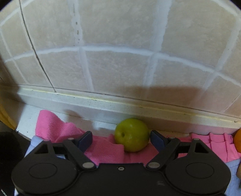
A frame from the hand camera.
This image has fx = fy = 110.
Estimate how far the surface at <193, 59> lies from the green fruit seen at <131, 134> in the physical scene. (in centimeters)

Roughly 10.8 cm

Do you think the surface at <211, 64> or the green fruit seen at <131, 134> is closer to the camera?

The surface at <211, 64>

For the log: distance between the surface at <160, 160> and the surface at <139, 105>? (in centimeters)

Roughly 9.3 cm

